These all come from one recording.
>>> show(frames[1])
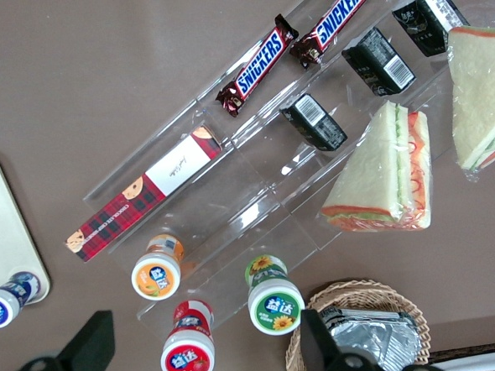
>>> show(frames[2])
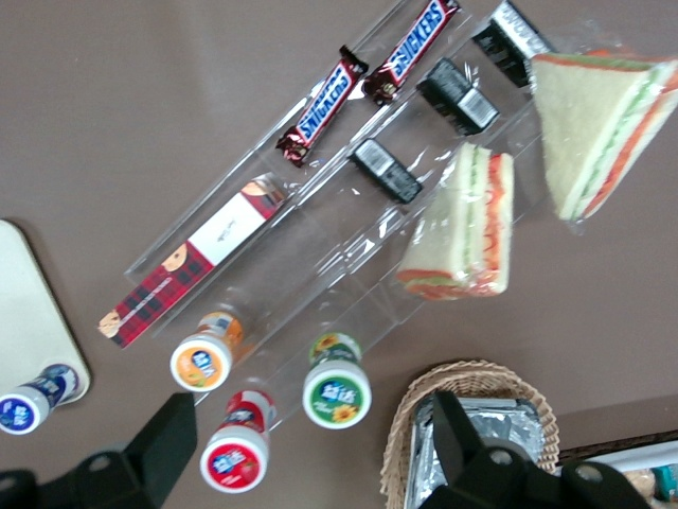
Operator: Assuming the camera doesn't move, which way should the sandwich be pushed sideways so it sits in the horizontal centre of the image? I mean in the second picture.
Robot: left
